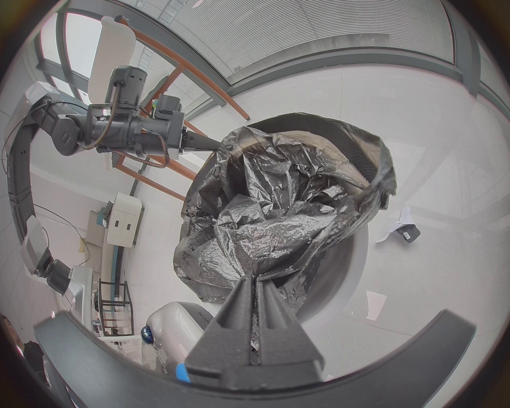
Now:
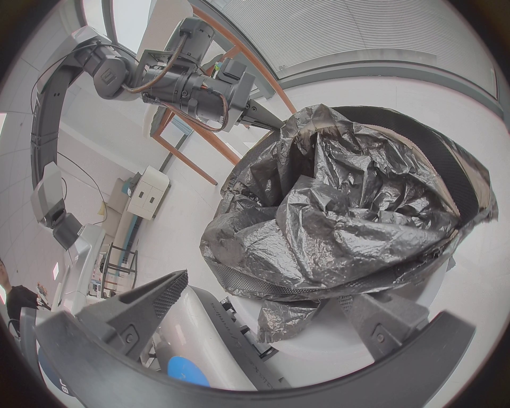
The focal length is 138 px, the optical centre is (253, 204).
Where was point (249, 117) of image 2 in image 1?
[189, 147]
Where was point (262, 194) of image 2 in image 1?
[215, 211]
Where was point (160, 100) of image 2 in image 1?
[111, 149]
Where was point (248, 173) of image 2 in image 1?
[198, 197]
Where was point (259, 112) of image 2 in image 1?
[197, 140]
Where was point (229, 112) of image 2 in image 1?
[168, 150]
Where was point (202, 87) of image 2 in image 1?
[142, 132]
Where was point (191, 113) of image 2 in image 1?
[139, 154]
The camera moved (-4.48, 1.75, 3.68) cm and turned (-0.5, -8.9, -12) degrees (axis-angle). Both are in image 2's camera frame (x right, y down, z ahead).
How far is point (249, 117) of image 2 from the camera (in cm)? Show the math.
In image 1: (189, 147)
Lens distortion: too large to triangulate
Estimated depth ≈ 18.5 cm
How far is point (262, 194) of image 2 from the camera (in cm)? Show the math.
In image 1: (215, 211)
Lens distortion: small
Without the rotation = (215, 211) rotated by (0.5, 8.9, 12) degrees = (237, 204)
Disparity in x = 237 − 262 = -25 px
Pixels from centre = 237 − 253 = -16 px
Depth = (focal length × move right − pixels from centre × move ahead) / disparity = (138 × (-4.48) − (-16) × 3.68) / (-25) = (-618.24 − (-58.88)) / (-25) = -559.36 / (-25) = 22.4 cm
